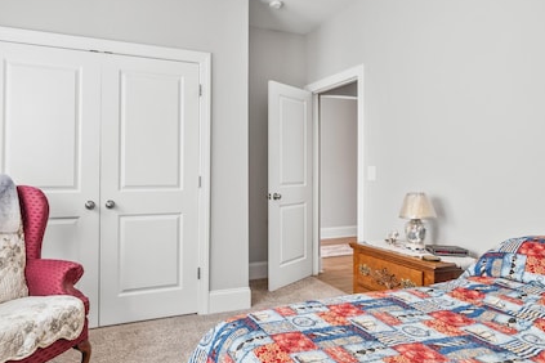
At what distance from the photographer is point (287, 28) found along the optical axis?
4091 mm

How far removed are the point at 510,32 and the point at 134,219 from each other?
103 inches

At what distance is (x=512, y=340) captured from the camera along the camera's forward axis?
1321mm

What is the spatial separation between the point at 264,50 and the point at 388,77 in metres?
1.40

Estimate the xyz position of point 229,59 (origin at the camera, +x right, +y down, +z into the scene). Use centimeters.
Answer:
(-35, -97, 309)

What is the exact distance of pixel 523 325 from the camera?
145cm

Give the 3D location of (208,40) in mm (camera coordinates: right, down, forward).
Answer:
(-514, -1108, 3000)

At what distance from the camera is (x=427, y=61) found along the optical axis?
9.53 feet

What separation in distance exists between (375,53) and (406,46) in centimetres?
32

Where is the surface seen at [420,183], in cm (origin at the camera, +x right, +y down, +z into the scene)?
(104, 1, 298)

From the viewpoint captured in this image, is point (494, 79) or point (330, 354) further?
point (494, 79)

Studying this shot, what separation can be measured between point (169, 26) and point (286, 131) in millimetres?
1455

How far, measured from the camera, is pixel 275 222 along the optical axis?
361cm

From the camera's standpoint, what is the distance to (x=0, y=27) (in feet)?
7.49

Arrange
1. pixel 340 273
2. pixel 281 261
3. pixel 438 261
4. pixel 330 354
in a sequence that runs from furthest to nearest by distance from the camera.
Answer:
1. pixel 340 273
2. pixel 281 261
3. pixel 438 261
4. pixel 330 354

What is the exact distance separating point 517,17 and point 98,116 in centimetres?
262

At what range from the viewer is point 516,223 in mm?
2419

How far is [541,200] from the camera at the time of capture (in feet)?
7.57

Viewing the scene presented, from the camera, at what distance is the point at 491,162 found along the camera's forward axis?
99.8 inches

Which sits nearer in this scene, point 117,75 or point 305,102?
point 117,75

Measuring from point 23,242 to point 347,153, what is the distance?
213 inches

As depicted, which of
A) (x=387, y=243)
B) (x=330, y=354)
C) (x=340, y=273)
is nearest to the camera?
(x=330, y=354)
